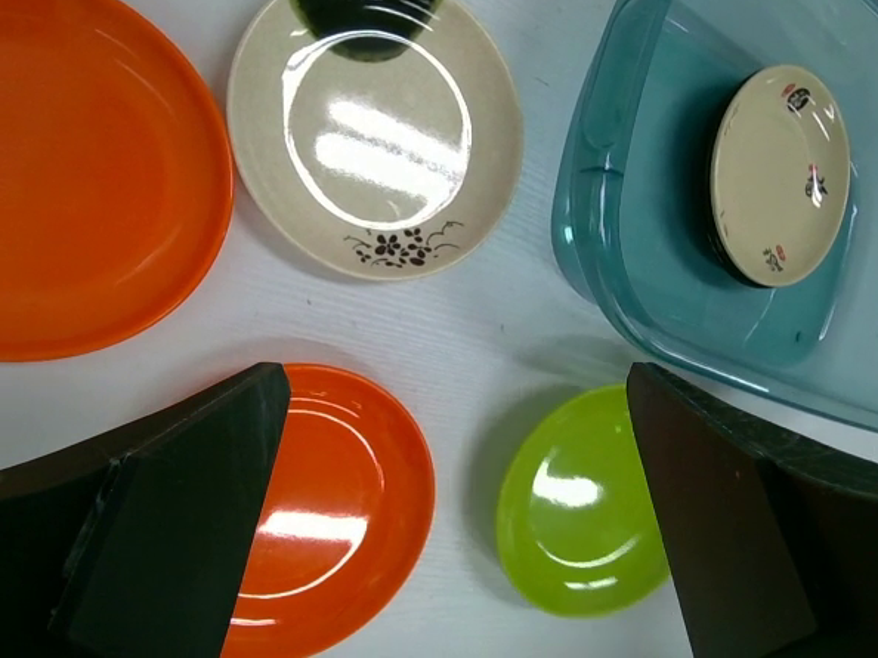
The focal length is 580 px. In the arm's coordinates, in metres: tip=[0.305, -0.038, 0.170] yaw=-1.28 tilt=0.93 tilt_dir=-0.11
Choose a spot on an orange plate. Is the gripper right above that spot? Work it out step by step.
Orange plate: pixel (116, 176)
Going straight down, the gripper lands at: (319, 326)
Gap right in the picture: about -0.085 m
Gap up in the picture: about 0.068 m
Picture right, in the arm's axes = (cos(yaw), sin(yaw)) = (cos(-1.28), sin(-1.28)) = (0.287, -0.958)
Picture up, in the arm's axes = (-sin(yaw), cos(yaw)) = (0.958, 0.287)
Move = gap right * picture right + gap up * picture up = -0.085 * (0.287, -0.958) + 0.068 * (0.958, 0.287) = (0.041, 0.101) m
Goal = tip + move = (0.305, -0.038) + (0.041, 0.101) = (0.346, 0.063) m
Length of the move = sqrt(0.041^2 + 0.101^2) = 0.109 m
Lined up (within 0.02 m)? 0.109 >= 0.02, so no
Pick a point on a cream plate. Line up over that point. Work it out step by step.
Cream plate: pixel (779, 173)
Going straight down, the gripper lands at: (319, 326)
Gap right in the picture: about 0.327 m
Gap up in the picture: about 0.098 m
Picture right, in the arm's axes = (cos(yaw), sin(yaw)) = (cos(-1.28), sin(-1.28)) = (0.287, -0.958)
Picture up, in the arm's axes = (-sin(yaw), cos(yaw)) = (0.958, 0.287)
Move = gap right * picture right + gap up * picture up = 0.327 * (0.287, -0.958) + 0.098 * (0.958, 0.287) = (0.188, -0.285) m
Goal = tip + move = (0.305, -0.038) + (0.188, -0.285) = (0.493, -0.323) m
Length of the move = sqrt(0.188^2 + (-0.285)^2) = 0.341 m
Already lined up (within 0.02 m)? 0.341 >= 0.02, so no
